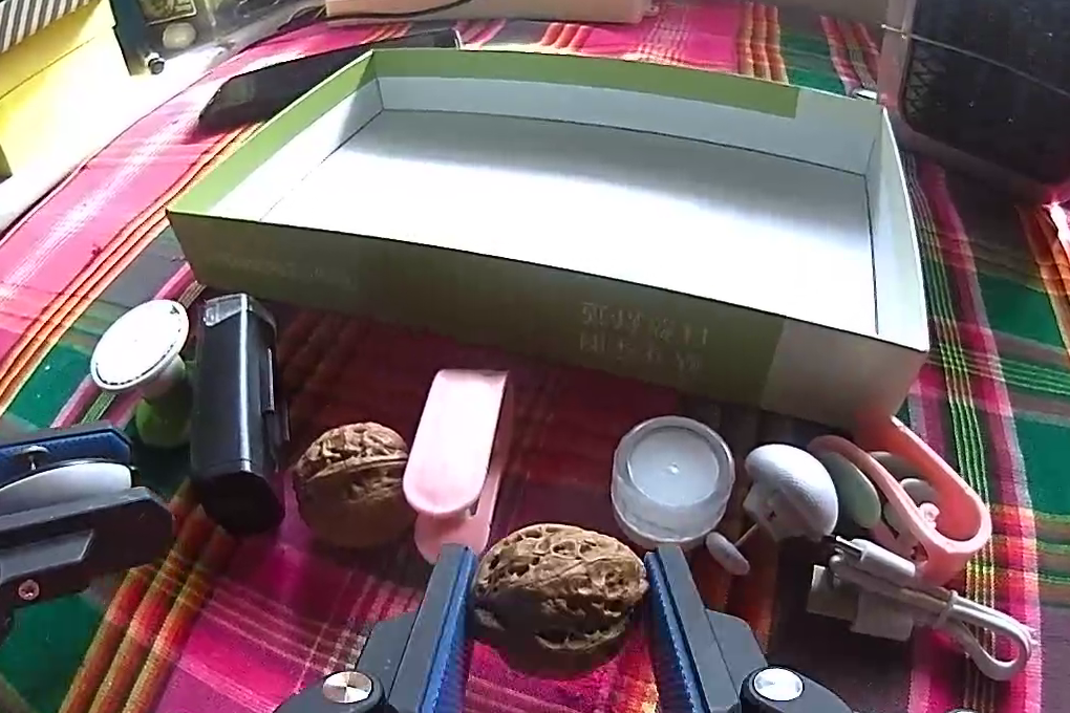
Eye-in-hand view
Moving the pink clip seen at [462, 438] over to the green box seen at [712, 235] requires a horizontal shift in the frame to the right.
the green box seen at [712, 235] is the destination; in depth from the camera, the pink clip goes farther
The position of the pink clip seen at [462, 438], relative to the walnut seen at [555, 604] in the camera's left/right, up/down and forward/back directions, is 0.8 inches to the left, 1.0 inches up and 1.6 inches forward.
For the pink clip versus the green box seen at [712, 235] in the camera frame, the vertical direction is down.
